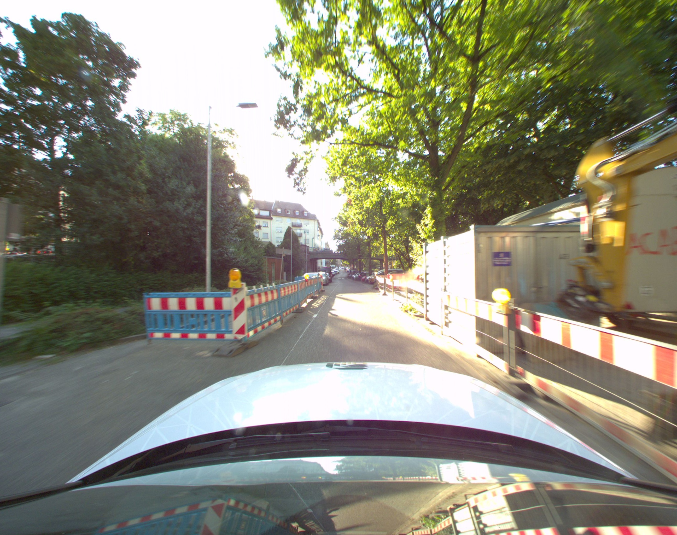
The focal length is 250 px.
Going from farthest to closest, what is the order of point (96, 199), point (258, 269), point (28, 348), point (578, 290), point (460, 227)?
1. point (460, 227)
2. point (258, 269)
3. point (96, 199)
4. point (28, 348)
5. point (578, 290)

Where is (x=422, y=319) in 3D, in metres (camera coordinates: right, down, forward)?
(2.36, 1.59, 7.55)

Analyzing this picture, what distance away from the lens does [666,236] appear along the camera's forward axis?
4.28 metres

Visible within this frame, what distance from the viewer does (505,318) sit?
11.3 ft

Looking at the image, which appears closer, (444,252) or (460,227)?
(444,252)

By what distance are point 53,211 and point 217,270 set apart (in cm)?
877

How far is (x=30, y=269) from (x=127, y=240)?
4190mm

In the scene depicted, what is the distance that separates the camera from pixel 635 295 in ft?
14.1

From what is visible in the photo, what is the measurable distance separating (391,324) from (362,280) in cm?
3165

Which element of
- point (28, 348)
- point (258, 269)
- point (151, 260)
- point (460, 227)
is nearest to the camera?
point (28, 348)

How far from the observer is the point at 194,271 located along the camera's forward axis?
15.0 metres

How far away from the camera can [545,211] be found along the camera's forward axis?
5668 mm

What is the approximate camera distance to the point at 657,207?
14.1ft

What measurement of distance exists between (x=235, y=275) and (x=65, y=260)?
9.42 meters

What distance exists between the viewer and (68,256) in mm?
9186

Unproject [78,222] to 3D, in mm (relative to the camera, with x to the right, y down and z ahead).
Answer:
(-10165, -1644, 9717)

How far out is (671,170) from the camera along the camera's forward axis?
429cm

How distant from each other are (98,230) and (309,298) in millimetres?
8793

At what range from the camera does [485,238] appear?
4.48m

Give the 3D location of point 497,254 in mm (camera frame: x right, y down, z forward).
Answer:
(2733, -208, 4495)

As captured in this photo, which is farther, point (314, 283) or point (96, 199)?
point (314, 283)

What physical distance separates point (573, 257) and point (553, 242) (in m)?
1.05
